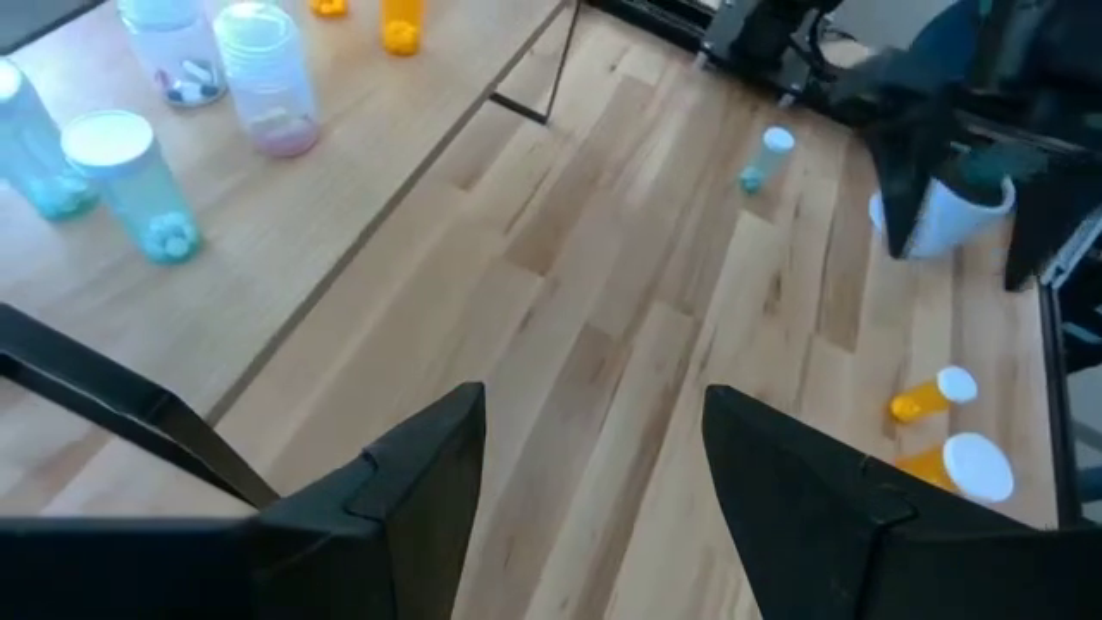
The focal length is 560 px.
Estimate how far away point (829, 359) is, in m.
0.468
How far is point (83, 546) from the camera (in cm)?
3.4
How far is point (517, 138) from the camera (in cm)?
51.9
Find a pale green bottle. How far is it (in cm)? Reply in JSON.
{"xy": [768, 155], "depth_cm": 51.3}
